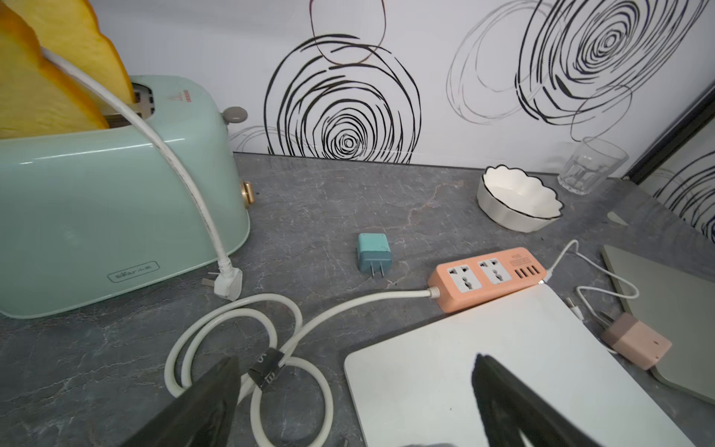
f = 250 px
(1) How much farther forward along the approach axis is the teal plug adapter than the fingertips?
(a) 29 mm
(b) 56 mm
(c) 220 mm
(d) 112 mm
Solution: c
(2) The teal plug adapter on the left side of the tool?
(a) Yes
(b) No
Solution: b
